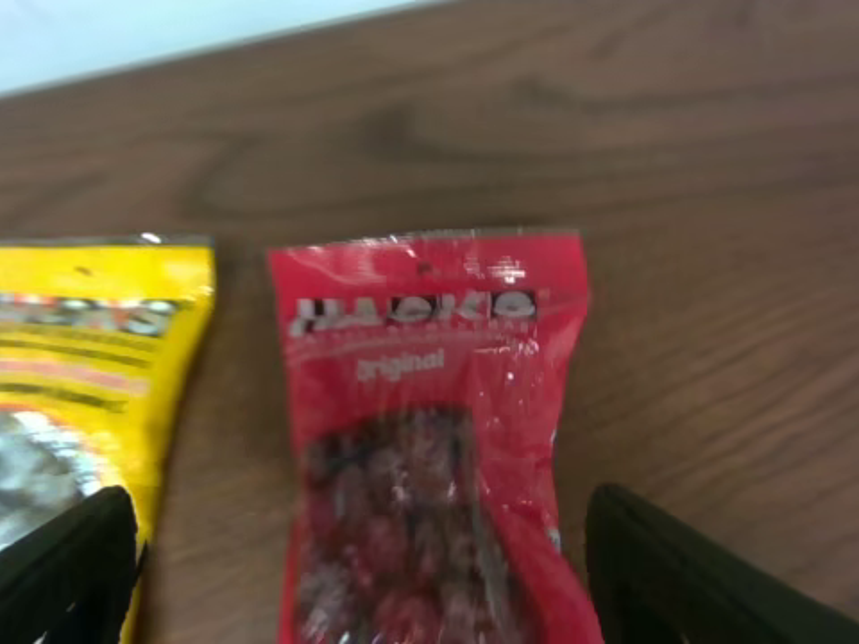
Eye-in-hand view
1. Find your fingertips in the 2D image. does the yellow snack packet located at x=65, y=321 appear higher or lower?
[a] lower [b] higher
b
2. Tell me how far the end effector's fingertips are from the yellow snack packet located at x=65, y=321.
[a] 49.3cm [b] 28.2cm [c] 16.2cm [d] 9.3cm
c
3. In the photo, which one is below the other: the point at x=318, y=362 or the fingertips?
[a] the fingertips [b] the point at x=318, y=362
a
